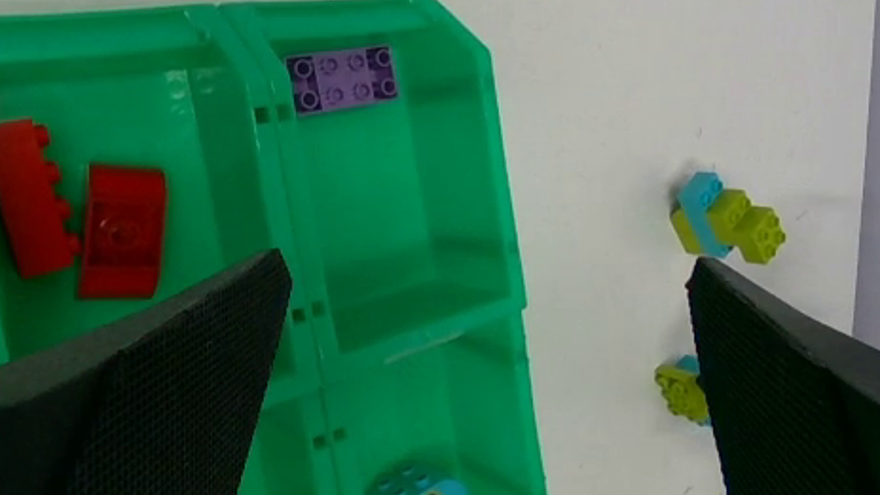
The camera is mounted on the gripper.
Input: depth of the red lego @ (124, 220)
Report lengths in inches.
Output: around 13.0 inches
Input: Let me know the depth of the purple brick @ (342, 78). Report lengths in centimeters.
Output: around 40.1 centimeters
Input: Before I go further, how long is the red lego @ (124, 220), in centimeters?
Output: around 5.9 centimeters
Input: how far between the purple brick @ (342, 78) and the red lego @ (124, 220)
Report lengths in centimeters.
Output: around 13.0 centimeters
